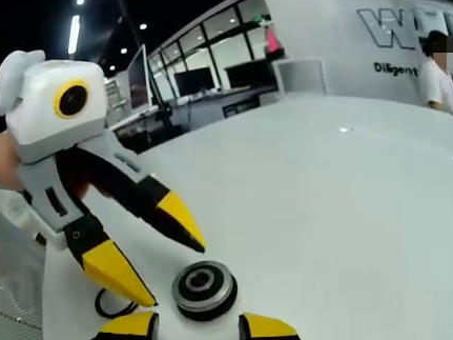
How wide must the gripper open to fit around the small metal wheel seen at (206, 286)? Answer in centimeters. 4.1 centimeters.
